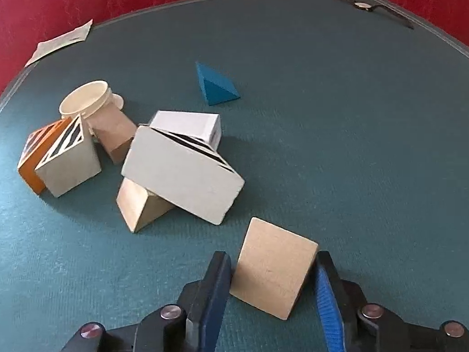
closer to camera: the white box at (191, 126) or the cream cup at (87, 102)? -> the white box
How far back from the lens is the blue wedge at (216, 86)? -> around 20.0cm
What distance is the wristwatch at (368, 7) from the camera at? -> around 40.3cm
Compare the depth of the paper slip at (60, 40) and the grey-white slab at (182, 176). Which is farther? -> the paper slip
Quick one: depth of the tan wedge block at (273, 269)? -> around 11.2cm
